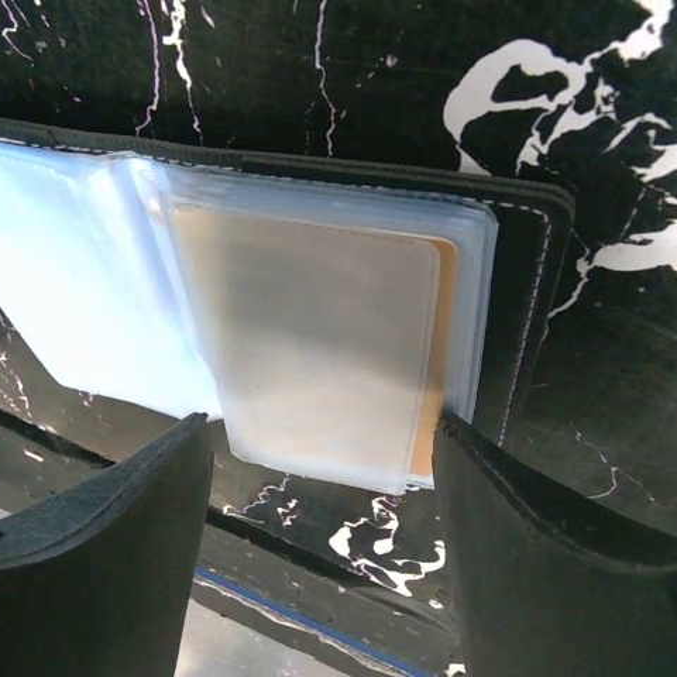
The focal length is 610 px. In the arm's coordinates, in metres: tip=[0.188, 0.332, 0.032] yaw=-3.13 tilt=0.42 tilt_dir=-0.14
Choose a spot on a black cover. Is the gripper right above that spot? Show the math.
Black cover: at (528, 203)
Where the gripper would land: (329, 406)
Gap right in the image ~ 0.033 m
Gap up in the image ~ 0.063 m
Image right, in the arm's axes = (cos(yaw), sin(yaw)) = (cos(-3.13), sin(-3.13)) = (-1.000, -0.012)
Image up, in the arm's axes = (-sin(yaw), cos(yaw)) = (0.012, -1.000)
Move = gap right * image right + gap up * image up = 0.033 * (-1.000, -0.012) + 0.063 * (0.012, -1.000) = (-0.032, -0.063) m
Target = tip + move = (0.188, 0.332) + (-0.032, -0.063) = (0.156, 0.269) m
Distance to move = sqrt((-0.032)**2 + (-0.063)**2) = 0.071 m
Lined up (within 0.02 m)? 0.071 >= 0.02, so no
